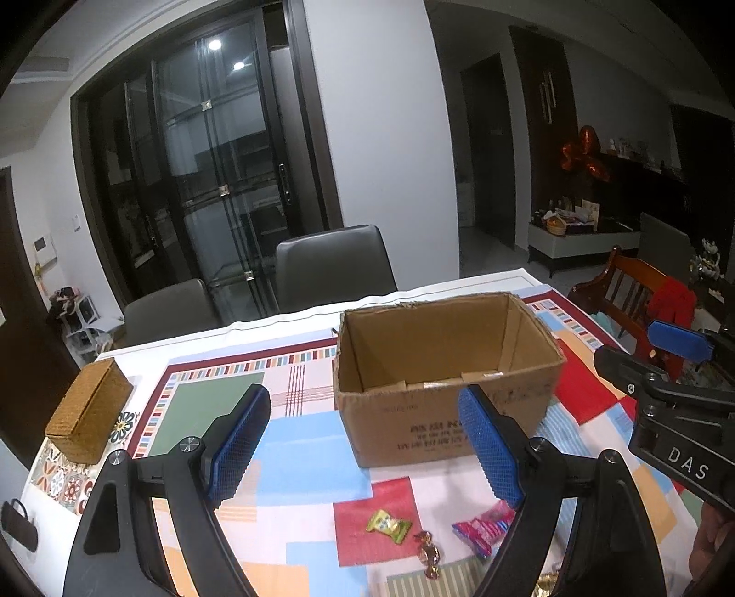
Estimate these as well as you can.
For the surface at x=149, y=380 and the surface at x=382, y=430, whose distance to the camera is larger? The farther one is the surface at x=149, y=380.
For the surface at x=402, y=435 and the surface at x=157, y=257, whose distance to the camera is larger? The farther one is the surface at x=157, y=257.
For the surface at x=446, y=482 and the surface at x=121, y=307, whose distance to the camera is larger? The farther one is the surface at x=121, y=307.
